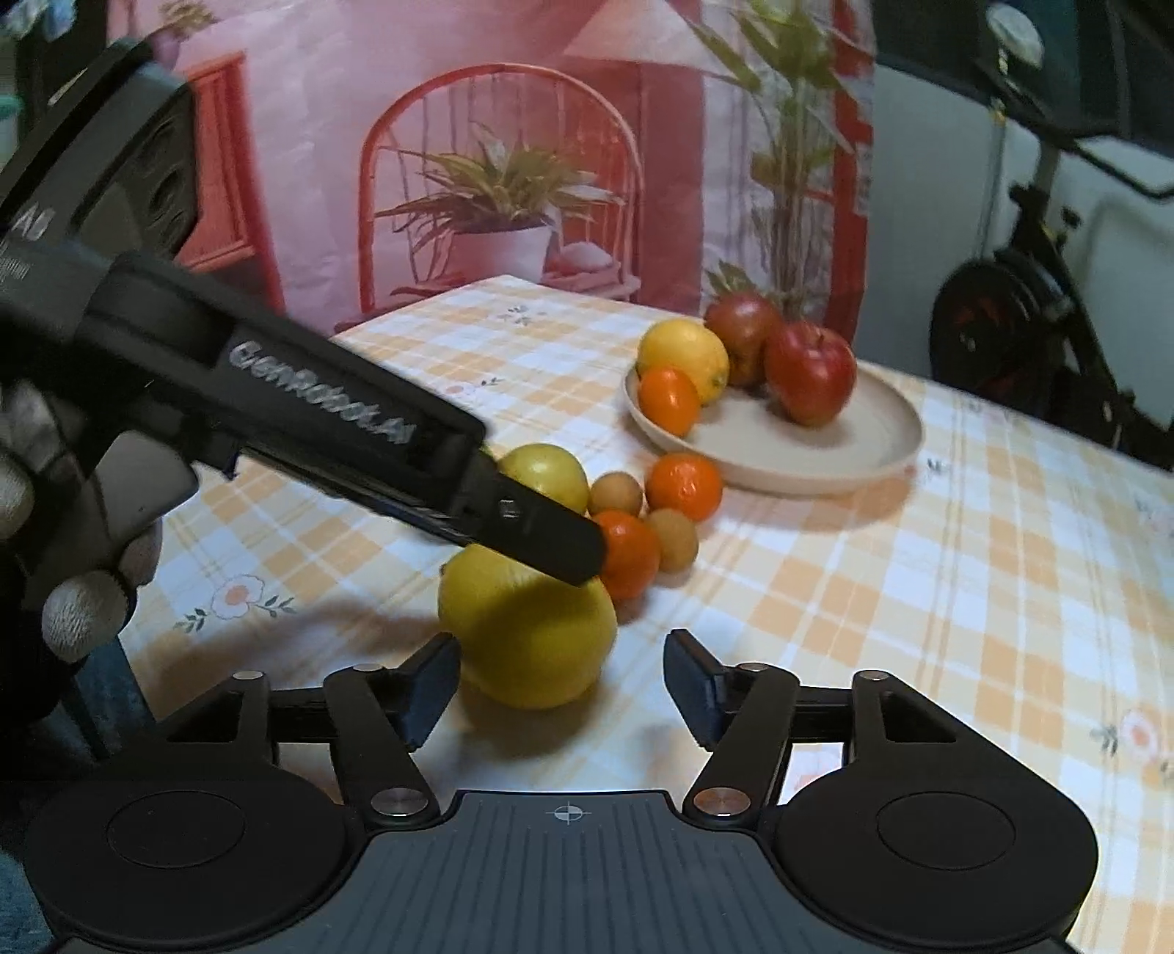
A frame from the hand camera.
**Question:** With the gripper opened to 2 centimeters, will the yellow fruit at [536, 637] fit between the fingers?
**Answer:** no

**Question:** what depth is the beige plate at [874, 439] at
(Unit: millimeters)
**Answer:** Looks like 309 millimeters.

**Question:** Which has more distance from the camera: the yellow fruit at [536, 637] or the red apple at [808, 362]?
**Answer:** The red apple lies farther out.

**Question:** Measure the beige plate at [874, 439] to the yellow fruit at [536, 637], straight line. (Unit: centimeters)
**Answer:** About 28.0 centimeters.

